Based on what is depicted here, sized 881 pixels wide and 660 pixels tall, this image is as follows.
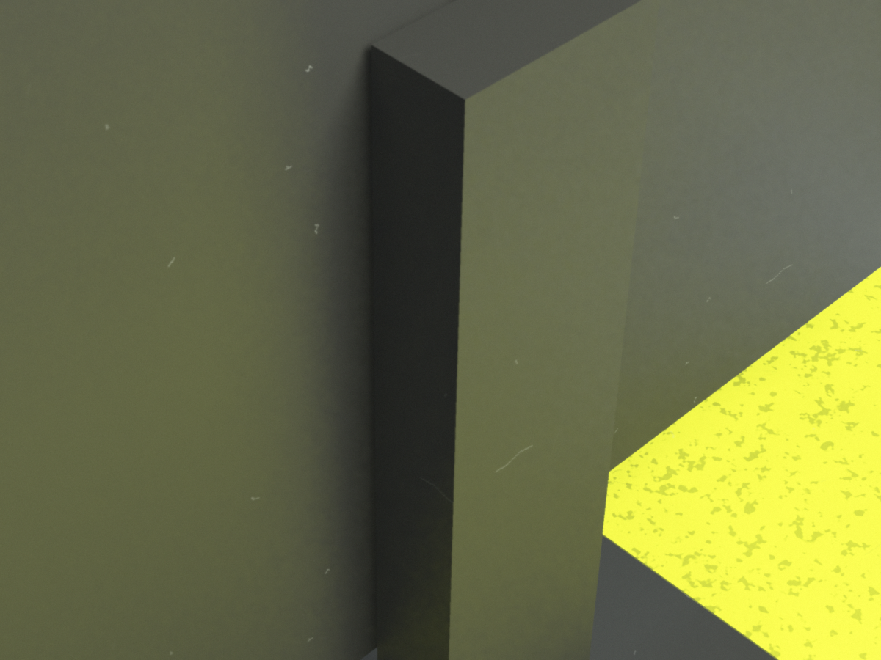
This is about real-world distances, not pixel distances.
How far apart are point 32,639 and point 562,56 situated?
155mm

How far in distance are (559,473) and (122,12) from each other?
0.18 meters

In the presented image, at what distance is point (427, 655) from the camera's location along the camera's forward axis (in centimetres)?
46.6

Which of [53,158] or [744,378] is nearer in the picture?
[53,158]

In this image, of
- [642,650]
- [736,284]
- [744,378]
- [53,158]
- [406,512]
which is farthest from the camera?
[744,378]

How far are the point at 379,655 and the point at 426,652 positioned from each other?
24 millimetres

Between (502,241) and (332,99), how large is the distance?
4.6 cm

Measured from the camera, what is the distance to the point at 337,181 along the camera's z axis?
0.38 meters

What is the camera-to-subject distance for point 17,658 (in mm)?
381

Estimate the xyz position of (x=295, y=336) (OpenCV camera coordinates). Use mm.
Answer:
(-30, 1, 396)

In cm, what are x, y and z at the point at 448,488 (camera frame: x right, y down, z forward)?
(0.2, 3.5, 42.1)

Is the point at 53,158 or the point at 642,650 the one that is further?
the point at 642,650

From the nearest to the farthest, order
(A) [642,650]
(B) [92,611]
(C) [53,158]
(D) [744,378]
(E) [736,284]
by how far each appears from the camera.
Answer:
(C) [53,158], (B) [92,611], (E) [736,284], (A) [642,650], (D) [744,378]

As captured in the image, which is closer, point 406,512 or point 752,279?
point 406,512

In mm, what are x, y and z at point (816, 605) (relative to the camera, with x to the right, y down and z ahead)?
(122, 90, 627)

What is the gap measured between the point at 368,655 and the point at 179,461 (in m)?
0.22

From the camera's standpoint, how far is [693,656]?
0.60 meters

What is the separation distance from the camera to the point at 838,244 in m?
0.57

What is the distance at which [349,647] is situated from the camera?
476mm

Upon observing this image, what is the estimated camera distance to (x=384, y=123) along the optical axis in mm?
374

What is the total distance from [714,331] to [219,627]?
0.589 feet

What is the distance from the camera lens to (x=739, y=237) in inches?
20.52

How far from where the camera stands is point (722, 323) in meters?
0.54
